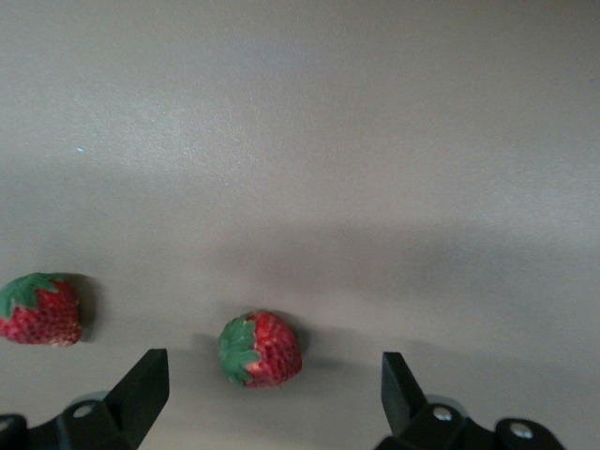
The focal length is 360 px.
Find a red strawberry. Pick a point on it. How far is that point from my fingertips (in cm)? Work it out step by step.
Where the fingertips would meet: at (278, 358), depth ≈ 16.4 cm
Red strawberry: at (38, 304), depth ≈ 14.9 cm
Forward = object depth − fingertip depth = 14.9 − 16.4 = -1.5 cm
Right of the fingertips ≈ -9.9 cm
Down from the fingertips ≈ -2.7 cm
Straight-line distance = √(forward² + right² + down²) = √((-1.5)² + (-9.9)² + (-2.7)²) = 10.4 cm
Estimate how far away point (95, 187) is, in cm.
16.8
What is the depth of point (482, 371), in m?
0.170
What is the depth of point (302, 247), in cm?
16.7
